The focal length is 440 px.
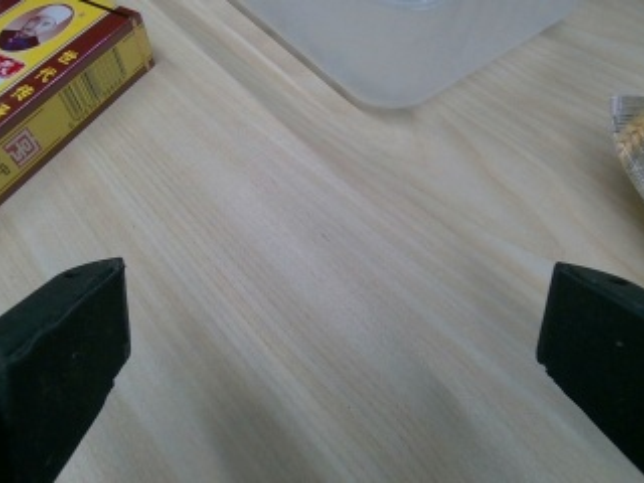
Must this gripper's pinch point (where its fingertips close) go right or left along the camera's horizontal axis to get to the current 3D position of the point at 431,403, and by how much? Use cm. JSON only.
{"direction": "right", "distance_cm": 3.0}

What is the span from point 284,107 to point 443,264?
89mm

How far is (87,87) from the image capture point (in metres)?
0.158

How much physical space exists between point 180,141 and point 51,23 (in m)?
0.068

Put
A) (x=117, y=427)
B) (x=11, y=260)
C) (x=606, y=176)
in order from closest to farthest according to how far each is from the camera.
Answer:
(x=117, y=427), (x=11, y=260), (x=606, y=176)

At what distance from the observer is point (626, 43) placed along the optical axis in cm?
21.4

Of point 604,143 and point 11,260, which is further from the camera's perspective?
point 604,143

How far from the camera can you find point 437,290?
0.141m

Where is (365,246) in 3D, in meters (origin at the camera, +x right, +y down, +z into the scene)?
(0.014, 0.002, 0.147)

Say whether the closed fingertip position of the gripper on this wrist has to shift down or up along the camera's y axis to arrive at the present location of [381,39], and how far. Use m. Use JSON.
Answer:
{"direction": "up", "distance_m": 0.075}

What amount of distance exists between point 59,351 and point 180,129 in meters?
0.123

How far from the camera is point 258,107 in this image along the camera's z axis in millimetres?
178

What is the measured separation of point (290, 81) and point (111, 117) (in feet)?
0.248

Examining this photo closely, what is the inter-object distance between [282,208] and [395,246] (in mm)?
41

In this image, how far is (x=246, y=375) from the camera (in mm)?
123

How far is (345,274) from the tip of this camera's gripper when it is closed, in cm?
3.0

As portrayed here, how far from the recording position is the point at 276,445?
0.374 ft

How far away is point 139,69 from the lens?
18.1 cm

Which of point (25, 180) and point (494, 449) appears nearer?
point (494, 449)

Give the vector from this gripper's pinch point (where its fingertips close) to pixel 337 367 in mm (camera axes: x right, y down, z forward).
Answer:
(4, 29, 13)

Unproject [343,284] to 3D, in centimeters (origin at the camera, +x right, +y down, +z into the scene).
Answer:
(0.6, 1.4, 13.9)

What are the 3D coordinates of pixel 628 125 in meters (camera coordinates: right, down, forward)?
(0.101, -0.038, 0.152)

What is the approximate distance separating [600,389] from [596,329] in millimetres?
10

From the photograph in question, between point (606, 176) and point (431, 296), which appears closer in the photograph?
point (431, 296)

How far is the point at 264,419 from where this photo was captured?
4.61 inches

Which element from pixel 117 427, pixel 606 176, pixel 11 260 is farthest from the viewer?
pixel 606 176

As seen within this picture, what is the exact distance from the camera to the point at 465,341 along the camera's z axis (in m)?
0.133
